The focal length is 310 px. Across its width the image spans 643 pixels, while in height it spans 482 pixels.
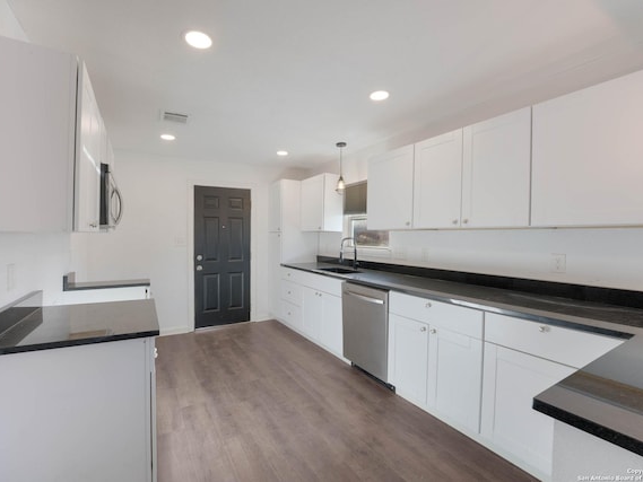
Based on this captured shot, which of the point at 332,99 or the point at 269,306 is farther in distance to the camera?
the point at 269,306

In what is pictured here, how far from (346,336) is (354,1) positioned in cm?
265

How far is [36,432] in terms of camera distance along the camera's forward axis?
1.14 metres

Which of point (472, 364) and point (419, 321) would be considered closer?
point (472, 364)

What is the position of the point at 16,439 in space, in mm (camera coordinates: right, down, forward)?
(-1142, 744, 1111)

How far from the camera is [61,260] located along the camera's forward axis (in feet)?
7.50

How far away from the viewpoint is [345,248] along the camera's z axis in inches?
165

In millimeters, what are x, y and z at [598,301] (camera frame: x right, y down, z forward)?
(1683, 372, 1914)

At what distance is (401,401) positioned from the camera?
8.17 ft

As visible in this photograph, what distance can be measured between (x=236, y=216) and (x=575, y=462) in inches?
170

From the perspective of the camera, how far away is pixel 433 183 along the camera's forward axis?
257 cm

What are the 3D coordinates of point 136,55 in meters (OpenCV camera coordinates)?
(-1.11, -1.11, 1.80)

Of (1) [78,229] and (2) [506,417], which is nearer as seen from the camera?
(1) [78,229]

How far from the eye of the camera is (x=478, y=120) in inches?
102

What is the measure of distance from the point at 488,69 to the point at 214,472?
2964 mm

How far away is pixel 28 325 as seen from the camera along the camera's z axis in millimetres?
1359

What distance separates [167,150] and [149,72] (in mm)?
1952

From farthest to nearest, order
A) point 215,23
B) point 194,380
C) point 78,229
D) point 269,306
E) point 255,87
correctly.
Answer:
point 269,306
point 194,380
point 255,87
point 215,23
point 78,229

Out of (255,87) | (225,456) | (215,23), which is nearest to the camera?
(215,23)

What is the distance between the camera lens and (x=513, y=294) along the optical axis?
221 centimetres

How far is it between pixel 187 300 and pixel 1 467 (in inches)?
123

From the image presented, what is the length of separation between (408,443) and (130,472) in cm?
159

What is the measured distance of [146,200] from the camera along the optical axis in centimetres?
389
